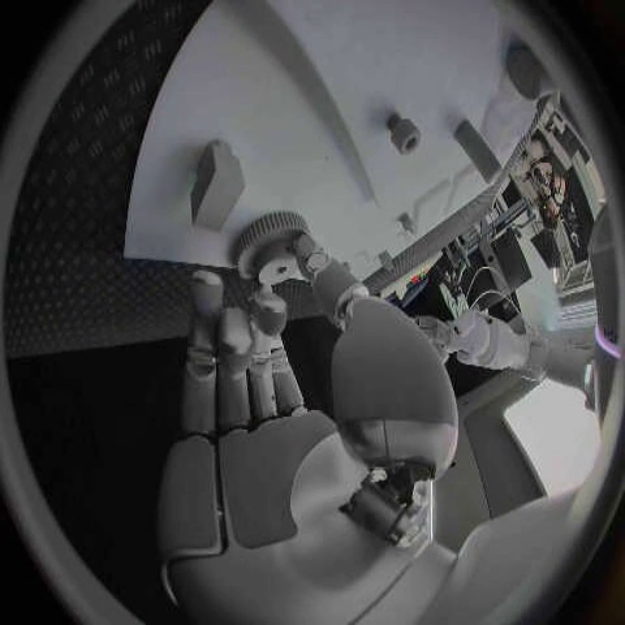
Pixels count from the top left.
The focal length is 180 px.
Query: how much further is the spot at x=357, y=244 than the spot at x=264, y=145 from the cam
Result: 13.9 cm
Query: distance the gear at x=267, y=242 and the spot at x=332, y=125
Result: 6.8 cm
Query: depth from camera for the gear at x=267, y=242
Result: 10.9 cm
Query: What's the spatial distance between the spot at x=197, y=192 and the spot at x=257, y=241?
Result: 5.4 cm
Query: From where this photo was taken, how far away is the spot at x=257, y=241?
Result: 10.4 cm
Query: How far does the camera sit from the spot at x=225, y=259?
Result: 11.9 cm
